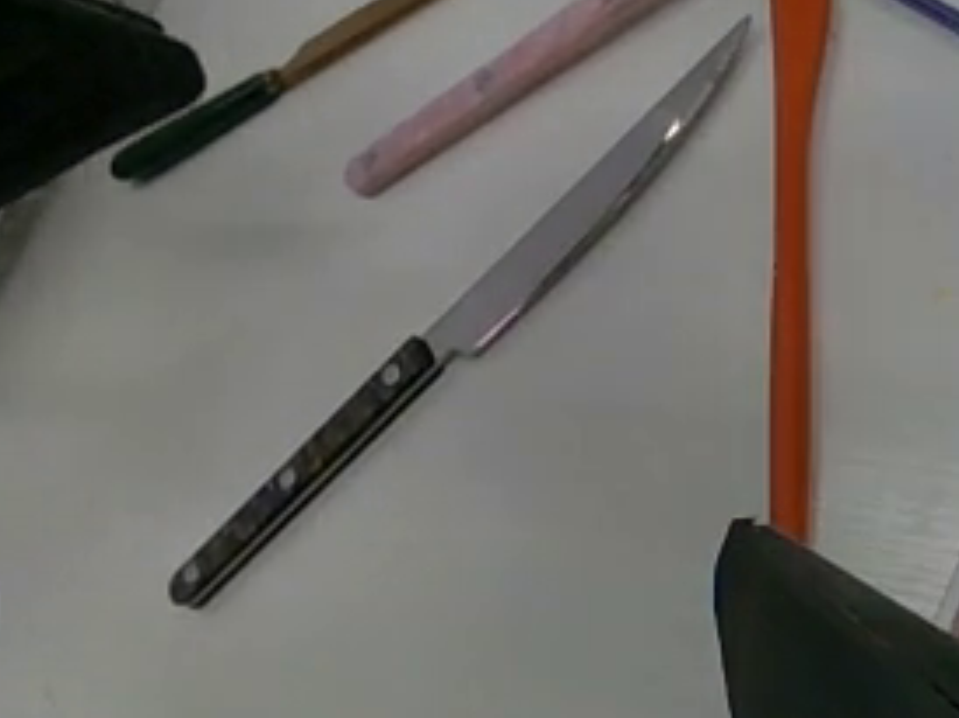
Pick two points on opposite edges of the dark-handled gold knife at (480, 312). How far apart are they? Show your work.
Actual size ≈ 21.9 cm
Opposite edges: (175, 603), (726, 79)
Apparent size = sqrt((726 - 175)^2 + (603 - 79)^2) = 760 px
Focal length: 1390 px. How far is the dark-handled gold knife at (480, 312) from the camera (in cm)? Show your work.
Distance = focal length * actual size / apparent size = 1390 * 21.9 / 760 = 40.1 cm
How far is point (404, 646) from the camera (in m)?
0.361
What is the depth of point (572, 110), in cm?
37.5
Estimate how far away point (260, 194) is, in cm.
46.0
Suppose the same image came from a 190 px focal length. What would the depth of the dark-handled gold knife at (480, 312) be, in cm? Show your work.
Distance = focal length * actual size / apparent size = 190 * 21.9 / 760 = 5.5 cm
